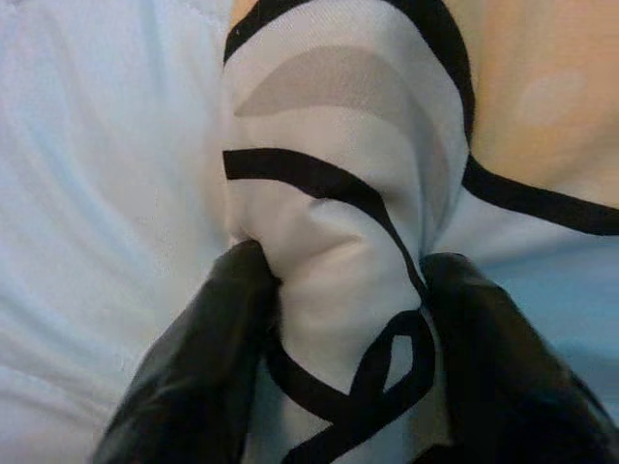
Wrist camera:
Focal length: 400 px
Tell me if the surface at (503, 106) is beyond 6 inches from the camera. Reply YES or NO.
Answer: NO
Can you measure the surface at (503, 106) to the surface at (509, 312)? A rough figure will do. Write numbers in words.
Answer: Two inches
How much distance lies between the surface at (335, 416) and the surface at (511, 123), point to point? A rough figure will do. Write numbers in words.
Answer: Three inches
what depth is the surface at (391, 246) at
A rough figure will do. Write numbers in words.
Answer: Three inches
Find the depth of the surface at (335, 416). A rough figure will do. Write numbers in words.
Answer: Three inches
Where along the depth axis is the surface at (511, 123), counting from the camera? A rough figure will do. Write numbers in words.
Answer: Three inches
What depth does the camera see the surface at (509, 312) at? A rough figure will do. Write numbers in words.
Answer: Three inches
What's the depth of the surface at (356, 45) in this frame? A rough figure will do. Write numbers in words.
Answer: Three inches
